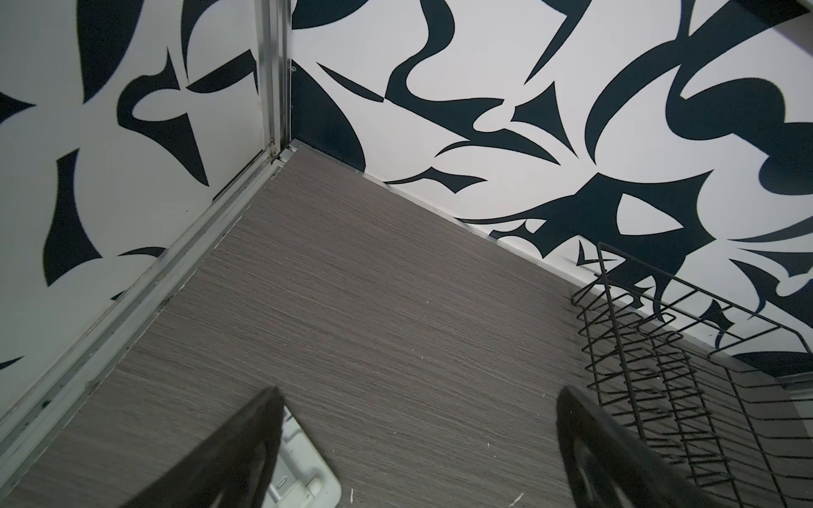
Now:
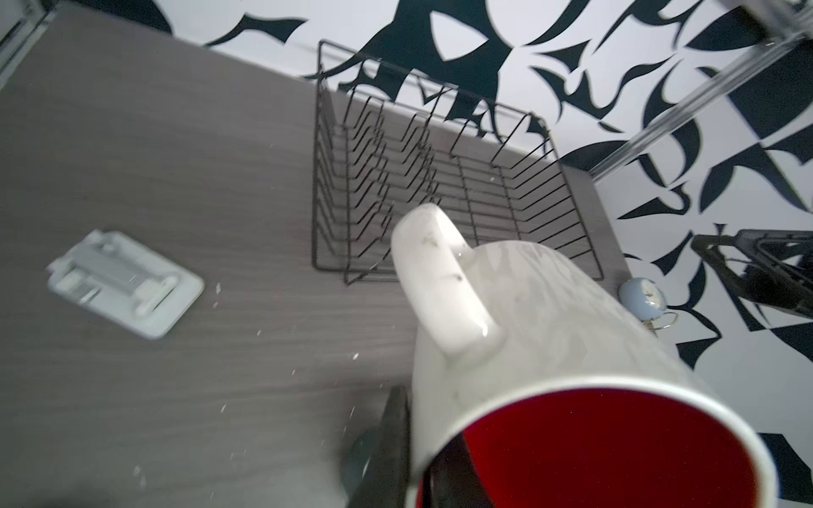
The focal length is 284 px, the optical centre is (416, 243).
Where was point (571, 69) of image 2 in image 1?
[791, 273]
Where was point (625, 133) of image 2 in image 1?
out of view
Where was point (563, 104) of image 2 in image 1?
[766, 303]
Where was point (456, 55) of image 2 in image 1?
[637, 233]
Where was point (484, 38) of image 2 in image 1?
[678, 225]
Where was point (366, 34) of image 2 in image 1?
[541, 199]
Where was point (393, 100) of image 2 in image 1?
[544, 256]
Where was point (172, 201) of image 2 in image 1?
[331, 361]
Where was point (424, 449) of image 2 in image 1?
moved
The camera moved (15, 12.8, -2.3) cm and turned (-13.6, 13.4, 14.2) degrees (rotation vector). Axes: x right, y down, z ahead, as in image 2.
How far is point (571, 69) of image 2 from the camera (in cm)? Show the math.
Same point in image 1: (791, 273)
Lens distortion: small, but non-square pixels can throw off triangulation
Depth by eye ≈ 59.8 cm
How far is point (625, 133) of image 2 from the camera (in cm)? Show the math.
Same point in image 1: out of view, so can't triangulate
Depth by eye ≈ 76.4 cm
